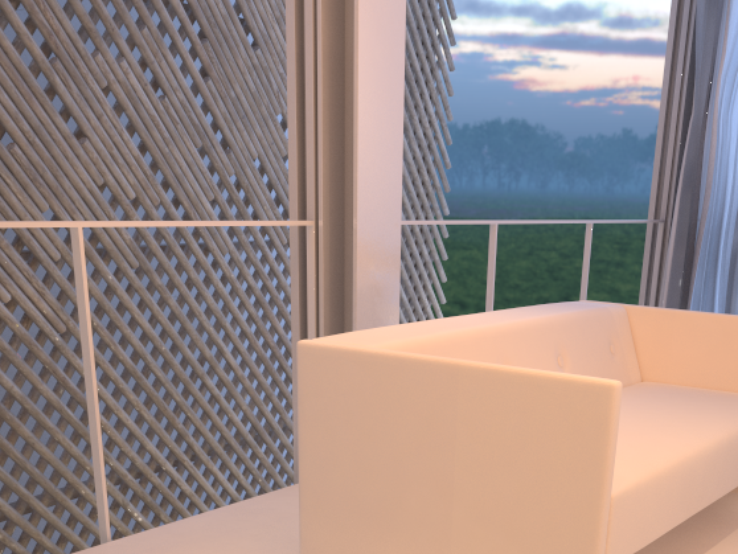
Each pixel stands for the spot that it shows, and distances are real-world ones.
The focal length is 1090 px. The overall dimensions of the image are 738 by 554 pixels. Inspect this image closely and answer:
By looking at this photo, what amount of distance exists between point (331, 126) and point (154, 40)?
2089mm

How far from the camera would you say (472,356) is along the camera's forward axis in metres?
1.80

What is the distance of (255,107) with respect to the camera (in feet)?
15.4

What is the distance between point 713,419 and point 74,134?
8.62 ft

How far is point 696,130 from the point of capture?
3606 millimetres

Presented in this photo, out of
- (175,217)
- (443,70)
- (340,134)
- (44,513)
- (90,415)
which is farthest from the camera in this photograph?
(443,70)

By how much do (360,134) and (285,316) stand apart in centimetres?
279

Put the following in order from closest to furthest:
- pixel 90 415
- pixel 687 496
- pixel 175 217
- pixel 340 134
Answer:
pixel 687 496
pixel 90 415
pixel 340 134
pixel 175 217

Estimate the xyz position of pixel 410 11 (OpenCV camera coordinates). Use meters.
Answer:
(0.21, -1.14, 5.80)

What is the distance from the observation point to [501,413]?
4.76 feet

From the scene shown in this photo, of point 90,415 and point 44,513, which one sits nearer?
point 90,415

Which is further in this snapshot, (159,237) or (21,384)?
(159,237)

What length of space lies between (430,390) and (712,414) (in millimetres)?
667

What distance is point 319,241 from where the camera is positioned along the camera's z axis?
224 centimetres

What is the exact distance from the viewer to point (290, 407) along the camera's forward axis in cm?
507

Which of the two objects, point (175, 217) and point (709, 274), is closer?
point (709, 274)

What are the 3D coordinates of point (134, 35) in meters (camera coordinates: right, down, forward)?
(-0.74, -0.71, 4.09)

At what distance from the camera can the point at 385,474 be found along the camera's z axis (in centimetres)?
156

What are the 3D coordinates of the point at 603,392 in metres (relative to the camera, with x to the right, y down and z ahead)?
(0.29, 0.13, 1.37)

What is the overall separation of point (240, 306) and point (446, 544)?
330 centimetres

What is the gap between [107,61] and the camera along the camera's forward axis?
3.98m

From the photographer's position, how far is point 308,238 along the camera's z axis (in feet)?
7.38

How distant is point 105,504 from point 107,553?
0.31 feet
